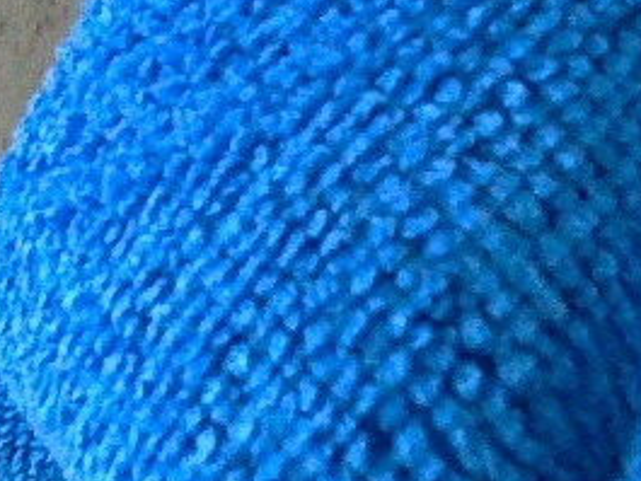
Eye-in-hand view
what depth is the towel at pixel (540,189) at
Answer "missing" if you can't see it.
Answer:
0.06 m
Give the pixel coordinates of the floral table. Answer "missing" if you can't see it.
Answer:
missing
